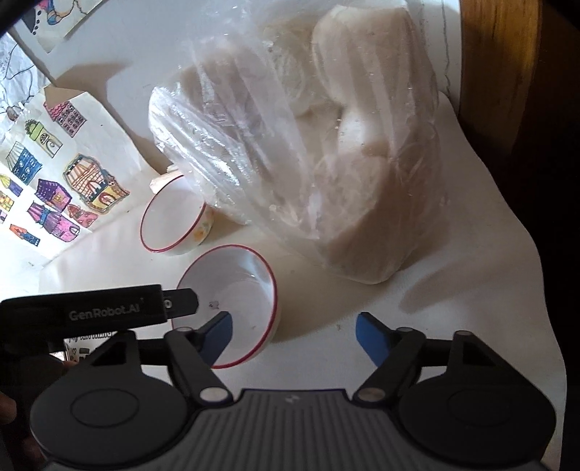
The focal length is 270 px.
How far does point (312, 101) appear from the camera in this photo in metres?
0.117

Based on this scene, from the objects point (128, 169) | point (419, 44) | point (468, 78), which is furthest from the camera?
point (128, 169)

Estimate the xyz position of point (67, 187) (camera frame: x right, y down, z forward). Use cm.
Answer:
(-32.2, -9.2, 27.4)

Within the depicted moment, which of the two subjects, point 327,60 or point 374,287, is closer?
point 327,60

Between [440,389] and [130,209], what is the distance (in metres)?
0.401

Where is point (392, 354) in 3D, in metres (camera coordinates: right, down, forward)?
(0.030, 0.031, 0.074)

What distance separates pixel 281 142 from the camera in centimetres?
12.1

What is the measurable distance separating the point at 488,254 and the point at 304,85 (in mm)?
168

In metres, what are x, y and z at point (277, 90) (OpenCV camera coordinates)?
(-0.008, -0.080, 0.116)

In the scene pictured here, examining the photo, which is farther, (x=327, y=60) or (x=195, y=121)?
(x=195, y=121)

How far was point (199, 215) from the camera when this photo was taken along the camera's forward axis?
0.734 ft

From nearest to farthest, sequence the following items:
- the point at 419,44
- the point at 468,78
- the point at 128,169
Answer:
1. the point at 419,44
2. the point at 468,78
3. the point at 128,169

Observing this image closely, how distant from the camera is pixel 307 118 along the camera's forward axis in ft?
0.394

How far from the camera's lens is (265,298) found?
0.210m

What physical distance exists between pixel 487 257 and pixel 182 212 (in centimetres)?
30.0

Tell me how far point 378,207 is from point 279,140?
2.33 inches

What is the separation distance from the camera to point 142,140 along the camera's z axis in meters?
0.258

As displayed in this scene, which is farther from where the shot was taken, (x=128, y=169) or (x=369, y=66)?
(x=128, y=169)

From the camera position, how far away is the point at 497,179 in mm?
189

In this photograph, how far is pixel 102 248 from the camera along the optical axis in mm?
327

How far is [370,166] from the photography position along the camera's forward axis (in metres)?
0.122

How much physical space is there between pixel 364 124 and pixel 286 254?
12.8cm

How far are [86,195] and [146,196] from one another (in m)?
0.102
